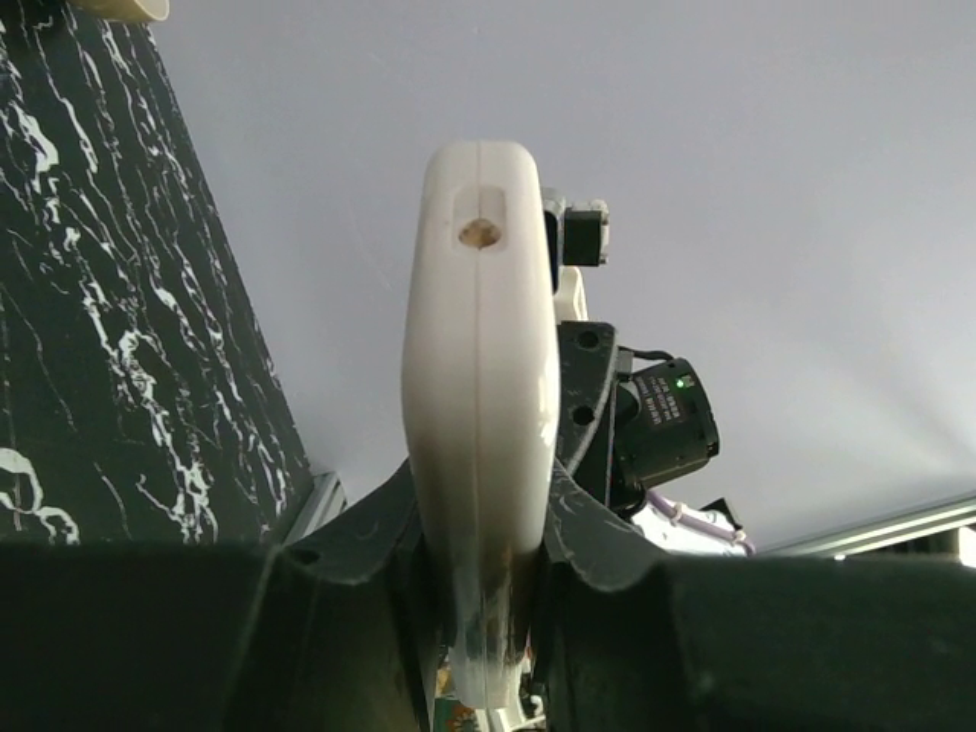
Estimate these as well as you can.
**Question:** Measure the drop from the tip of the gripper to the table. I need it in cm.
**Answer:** The drop is 24.0 cm.

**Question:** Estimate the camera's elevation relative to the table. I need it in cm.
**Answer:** The camera is at 24.9 cm.

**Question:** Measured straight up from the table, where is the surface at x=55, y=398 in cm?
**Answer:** Its height is 0.0 cm.

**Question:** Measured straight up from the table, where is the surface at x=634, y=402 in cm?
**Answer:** Its height is 31.2 cm.

